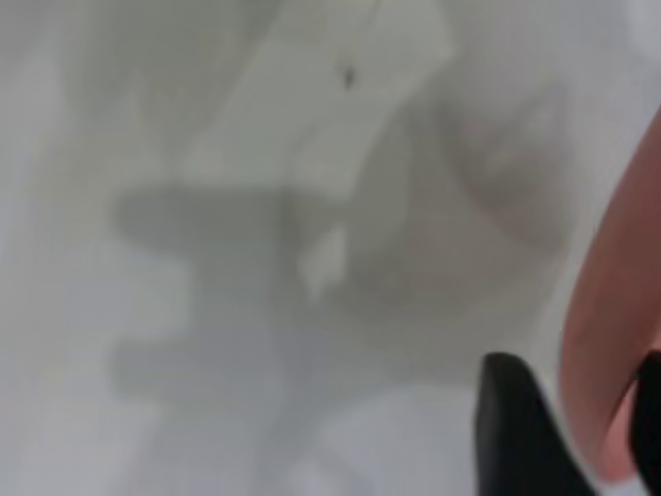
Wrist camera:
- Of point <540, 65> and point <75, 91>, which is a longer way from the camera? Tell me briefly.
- It would be point <540, 65>.
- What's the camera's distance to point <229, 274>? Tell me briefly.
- That's 28.8 cm.
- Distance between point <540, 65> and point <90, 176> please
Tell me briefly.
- 21.7 cm
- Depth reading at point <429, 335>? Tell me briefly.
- Roughly 31.1 cm.
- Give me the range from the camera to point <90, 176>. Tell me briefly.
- Estimated at 27.2 cm.
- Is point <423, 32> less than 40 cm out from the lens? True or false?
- true
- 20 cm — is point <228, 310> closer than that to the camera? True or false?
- false
